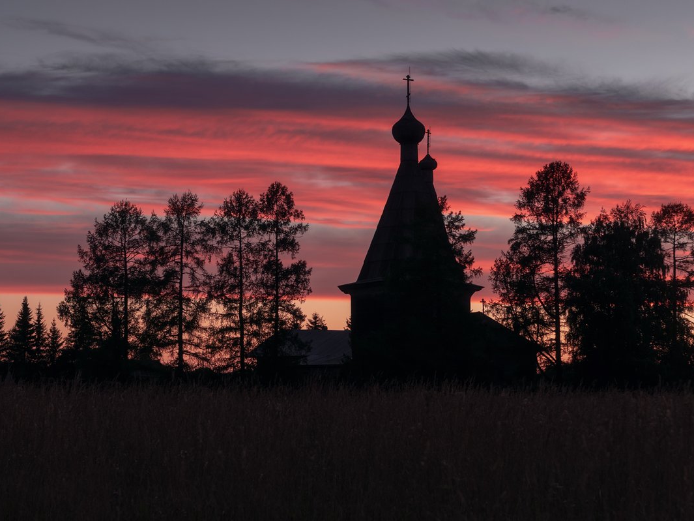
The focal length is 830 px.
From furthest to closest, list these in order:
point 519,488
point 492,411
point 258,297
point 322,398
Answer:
point 258,297
point 322,398
point 492,411
point 519,488

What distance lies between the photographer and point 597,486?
6.67 meters

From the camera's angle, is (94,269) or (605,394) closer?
(605,394)

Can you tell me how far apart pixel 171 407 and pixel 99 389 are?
251 centimetres

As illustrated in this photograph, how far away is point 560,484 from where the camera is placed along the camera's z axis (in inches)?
272

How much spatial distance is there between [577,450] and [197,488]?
3470 mm

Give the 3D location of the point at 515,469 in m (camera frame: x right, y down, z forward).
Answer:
(1.47, 1.83, 7.27)

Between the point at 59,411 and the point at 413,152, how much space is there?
31.4m

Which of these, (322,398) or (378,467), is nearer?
(378,467)

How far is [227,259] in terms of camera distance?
38.4m

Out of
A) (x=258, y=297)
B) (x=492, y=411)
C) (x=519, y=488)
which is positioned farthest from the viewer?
(x=258, y=297)

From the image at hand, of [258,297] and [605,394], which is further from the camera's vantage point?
[258,297]

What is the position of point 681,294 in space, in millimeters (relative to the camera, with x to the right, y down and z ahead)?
(15117, 1533, 37836)

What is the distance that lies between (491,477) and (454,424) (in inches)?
64.5

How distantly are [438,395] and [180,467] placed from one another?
14.1 ft

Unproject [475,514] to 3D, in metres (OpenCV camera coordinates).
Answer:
(0.96, 1.90, 6.24)

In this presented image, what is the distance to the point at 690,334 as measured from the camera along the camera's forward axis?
115ft

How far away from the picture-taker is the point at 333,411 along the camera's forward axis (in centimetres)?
968

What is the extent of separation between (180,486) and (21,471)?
1.46 m

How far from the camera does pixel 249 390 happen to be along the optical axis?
1407cm

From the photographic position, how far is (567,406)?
1020 cm

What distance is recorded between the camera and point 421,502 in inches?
257

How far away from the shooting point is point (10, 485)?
7.06m
